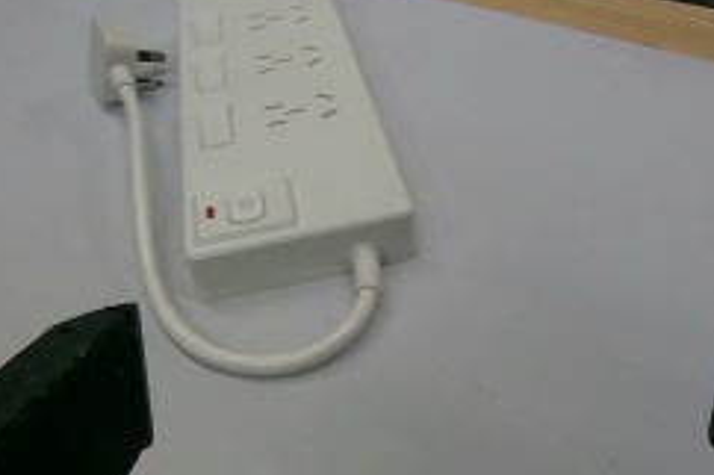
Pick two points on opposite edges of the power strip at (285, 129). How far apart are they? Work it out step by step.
True span ≈ 8.3 cm
Endpoints: (183, 150), (374, 112)
Span in pixels = √((374 - 183)² + (150 - 112)²) = 195 px
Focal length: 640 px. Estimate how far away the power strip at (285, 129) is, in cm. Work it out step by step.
Depth = focal length · true span / span in pixels = 640 · 8.3 / 195 = 27.2 cm
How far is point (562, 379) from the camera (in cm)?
21.3
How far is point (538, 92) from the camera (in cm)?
32.0
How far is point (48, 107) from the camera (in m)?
0.35
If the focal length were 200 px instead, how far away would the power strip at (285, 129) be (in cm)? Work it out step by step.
Depth = focal length · true span / span in pixels = 200 · 8.3 / 195 = 8.5 cm
